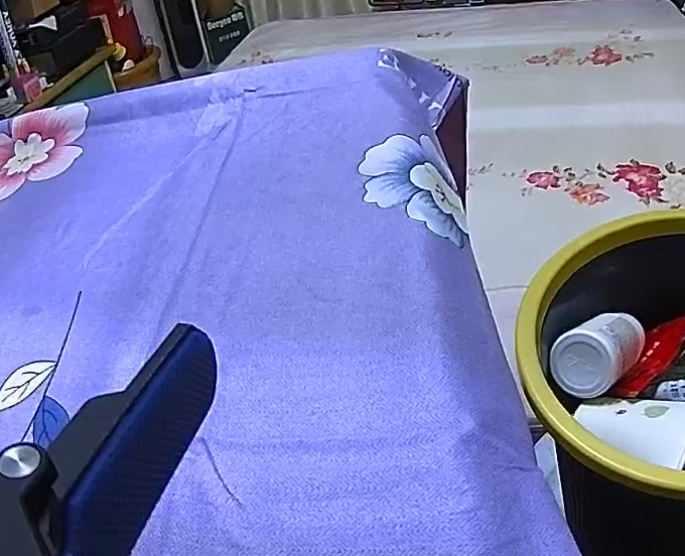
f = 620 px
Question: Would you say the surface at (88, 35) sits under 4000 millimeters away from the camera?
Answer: yes

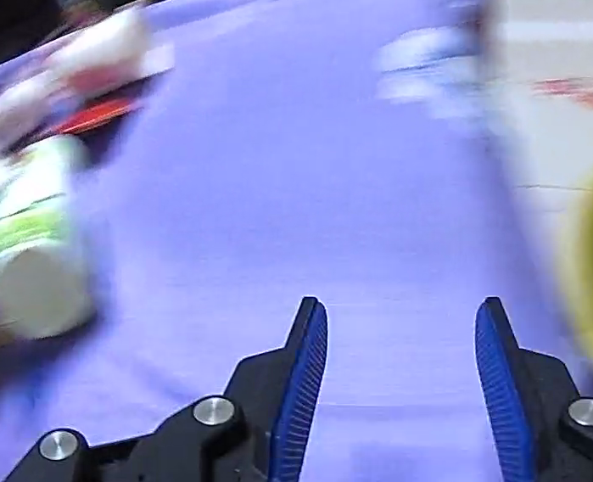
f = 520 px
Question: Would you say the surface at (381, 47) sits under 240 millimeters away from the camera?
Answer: no

